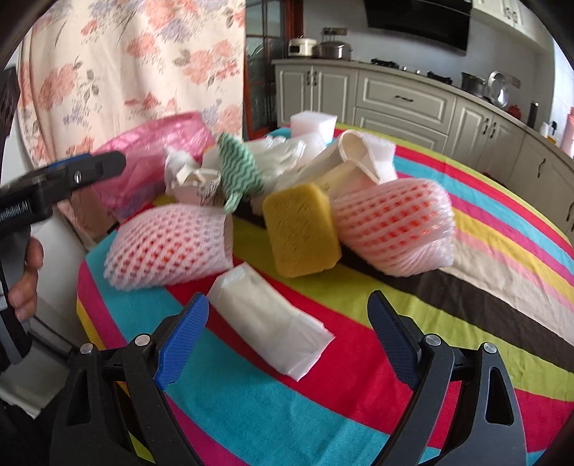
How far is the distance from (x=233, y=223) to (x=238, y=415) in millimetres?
186

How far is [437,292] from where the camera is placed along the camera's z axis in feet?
0.532

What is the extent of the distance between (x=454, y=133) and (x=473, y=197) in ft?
4.444

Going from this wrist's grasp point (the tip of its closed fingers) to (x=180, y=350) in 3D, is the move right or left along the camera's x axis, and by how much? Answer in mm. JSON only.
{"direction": "left", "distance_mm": 46}

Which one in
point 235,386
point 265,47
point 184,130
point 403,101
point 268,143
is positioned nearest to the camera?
point 235,386

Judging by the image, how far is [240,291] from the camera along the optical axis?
15.1cm

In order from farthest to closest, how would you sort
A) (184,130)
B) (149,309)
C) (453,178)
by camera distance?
(453,178)
(184,130)
(149,309)

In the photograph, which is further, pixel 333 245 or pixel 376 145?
pixel 376 145

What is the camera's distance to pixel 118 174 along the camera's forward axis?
11.0 cm

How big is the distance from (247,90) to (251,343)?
7.003 ft

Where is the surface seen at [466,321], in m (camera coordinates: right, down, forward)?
(0.158, 0.074, 0.138)

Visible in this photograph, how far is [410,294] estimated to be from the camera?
16.4 centimetres

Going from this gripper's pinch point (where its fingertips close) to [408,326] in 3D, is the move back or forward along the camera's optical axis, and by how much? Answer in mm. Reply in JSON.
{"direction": "back", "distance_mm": 52}

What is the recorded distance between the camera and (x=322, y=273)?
186mm

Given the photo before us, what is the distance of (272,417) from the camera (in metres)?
0.107

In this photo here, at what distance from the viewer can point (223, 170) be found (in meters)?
0.197

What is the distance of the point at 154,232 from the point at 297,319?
0.127 meters

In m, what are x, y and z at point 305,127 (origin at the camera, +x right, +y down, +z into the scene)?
(0.031, -0.194, 0.356)

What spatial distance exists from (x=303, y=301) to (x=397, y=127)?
1.666 metres

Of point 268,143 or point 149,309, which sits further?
point 268,143

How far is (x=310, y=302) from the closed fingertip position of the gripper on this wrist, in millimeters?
45

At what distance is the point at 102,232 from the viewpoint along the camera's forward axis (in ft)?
1.265

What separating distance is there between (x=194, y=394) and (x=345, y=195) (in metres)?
0.196

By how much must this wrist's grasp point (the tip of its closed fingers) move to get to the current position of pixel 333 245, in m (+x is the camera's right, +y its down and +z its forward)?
(0.031, -0.030, 0.029)

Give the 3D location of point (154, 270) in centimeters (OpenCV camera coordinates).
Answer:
(-10.2, 2.5, 14.6)

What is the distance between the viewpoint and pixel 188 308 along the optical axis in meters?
0.093

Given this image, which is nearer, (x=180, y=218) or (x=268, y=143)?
(x=180, y=218)
